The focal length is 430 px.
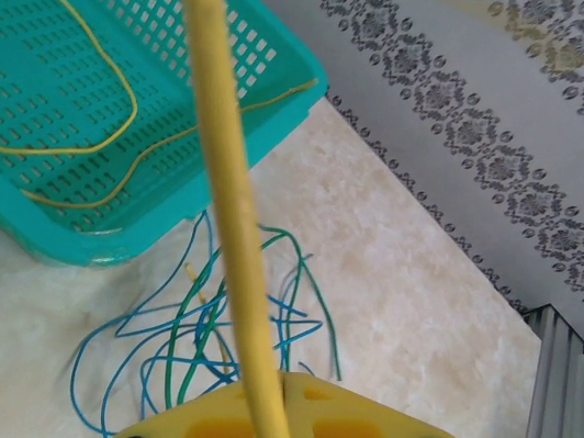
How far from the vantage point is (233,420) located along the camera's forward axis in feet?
0.231

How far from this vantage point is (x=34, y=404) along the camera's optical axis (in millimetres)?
221

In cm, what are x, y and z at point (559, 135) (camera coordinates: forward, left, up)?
(49.2, -30.0, 9.3)

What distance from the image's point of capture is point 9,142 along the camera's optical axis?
0.281m

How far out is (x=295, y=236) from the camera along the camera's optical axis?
0.388m

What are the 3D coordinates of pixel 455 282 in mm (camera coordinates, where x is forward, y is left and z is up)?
(491, -185, -72)

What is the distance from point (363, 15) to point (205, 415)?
0.558m

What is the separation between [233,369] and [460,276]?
0.319 metres

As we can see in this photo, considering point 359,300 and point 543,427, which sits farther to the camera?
point 543,427

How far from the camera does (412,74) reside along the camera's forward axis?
543mm

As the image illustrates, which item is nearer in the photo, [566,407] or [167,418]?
[167,418]

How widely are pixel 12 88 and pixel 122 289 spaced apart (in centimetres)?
16.6

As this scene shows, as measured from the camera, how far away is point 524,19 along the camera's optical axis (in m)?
0.461

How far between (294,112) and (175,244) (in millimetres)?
128

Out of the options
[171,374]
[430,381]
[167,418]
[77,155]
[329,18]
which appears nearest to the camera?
[167,418]

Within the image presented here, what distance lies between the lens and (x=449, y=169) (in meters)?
0.574

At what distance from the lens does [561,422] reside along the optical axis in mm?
468

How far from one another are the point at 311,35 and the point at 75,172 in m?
0.401

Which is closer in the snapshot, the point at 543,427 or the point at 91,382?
the point at 91,382

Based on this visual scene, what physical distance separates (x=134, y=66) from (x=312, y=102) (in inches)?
6.70

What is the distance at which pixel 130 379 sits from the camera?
254 millimetres

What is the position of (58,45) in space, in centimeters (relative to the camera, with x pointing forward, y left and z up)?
(34.1, 18.6, 13.8)

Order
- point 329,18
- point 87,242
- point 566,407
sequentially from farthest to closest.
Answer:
point 329,18 → point 566,407 → point 87,242
